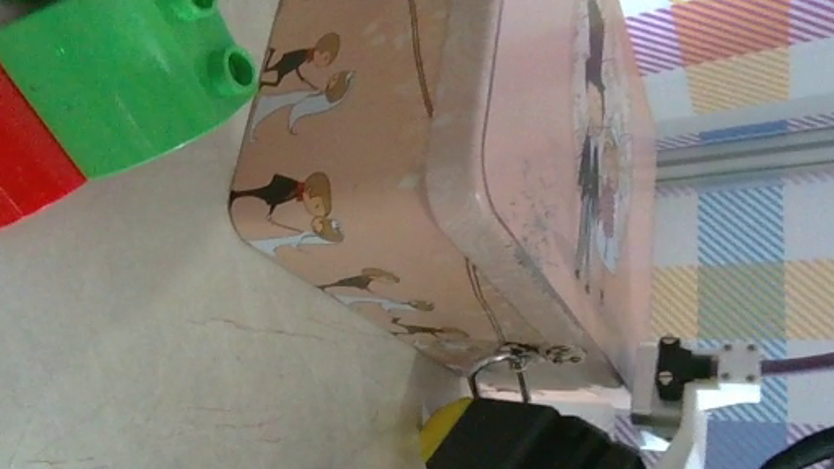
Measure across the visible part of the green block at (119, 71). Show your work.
True size ≈ 4.1 cm
Edges: (38, 113), (223, 20)
Size in pixels = √((223 − 38)² + (113 − 20)²) = 207 px
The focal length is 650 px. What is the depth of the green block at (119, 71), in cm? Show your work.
Depth = focal length × true size ÷ size in pixels = 650 × 4.1 ÷ 207 = 12.9 cm
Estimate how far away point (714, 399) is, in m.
0.272
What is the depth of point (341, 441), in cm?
25.2
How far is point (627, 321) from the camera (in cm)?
31.3
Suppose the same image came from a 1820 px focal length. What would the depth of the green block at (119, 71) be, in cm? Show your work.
Depth = focal length × true size ÷ size in pixels = 1820 × 4.1 ÷ 207 = 36.0 cm
